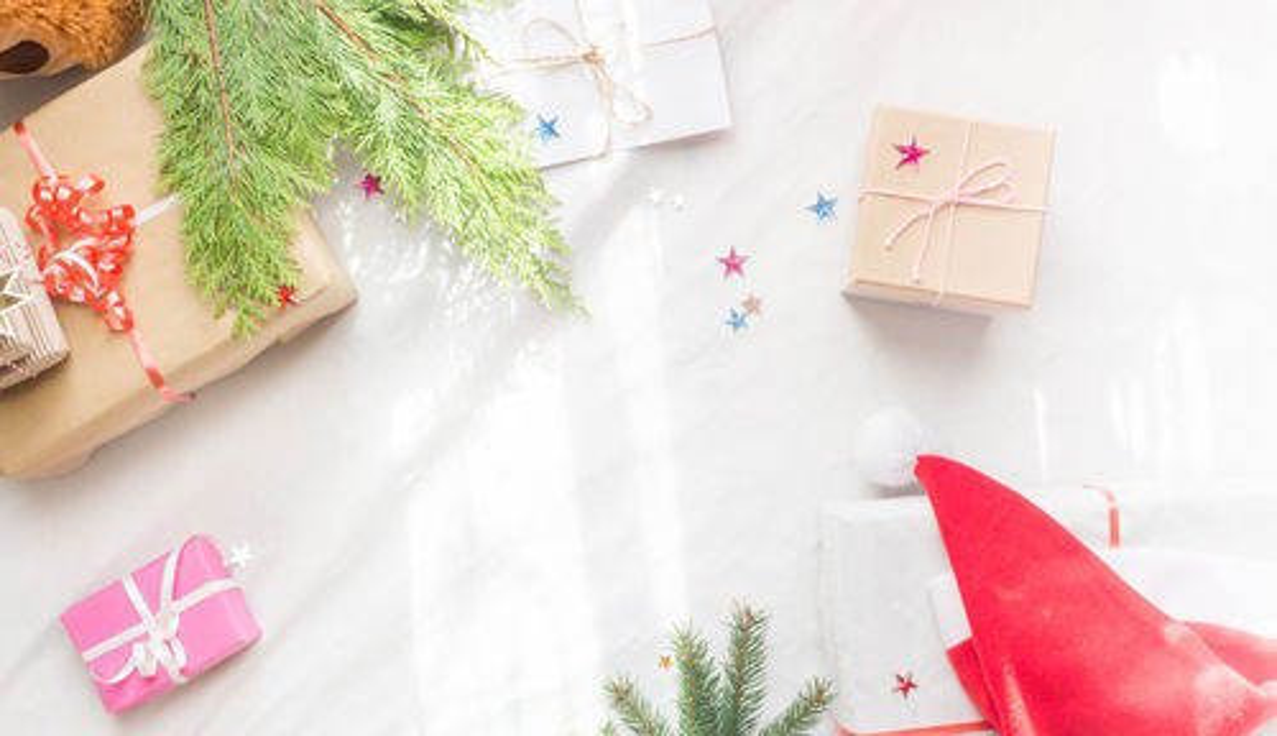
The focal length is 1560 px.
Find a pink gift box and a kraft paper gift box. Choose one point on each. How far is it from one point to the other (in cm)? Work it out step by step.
Pink gift box: pixel (162, 624), depth ≈ 95.5 cm
Kraft paper gift box: pixel (951, 210), depth ≈ 92.4 cm
Gap across the image ≈ 53.9 cm
Depth gap = 95.5 - 92.4 = 3.1 cm
Distance = √(gap across the image² + depth gap²) = √(53.9² + 3.1²) = 54.0 cm
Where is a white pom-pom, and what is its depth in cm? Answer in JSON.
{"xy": [892, 448], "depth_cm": 95.6}
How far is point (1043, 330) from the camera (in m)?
1.013
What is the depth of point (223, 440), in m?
1.008
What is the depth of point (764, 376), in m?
1.014
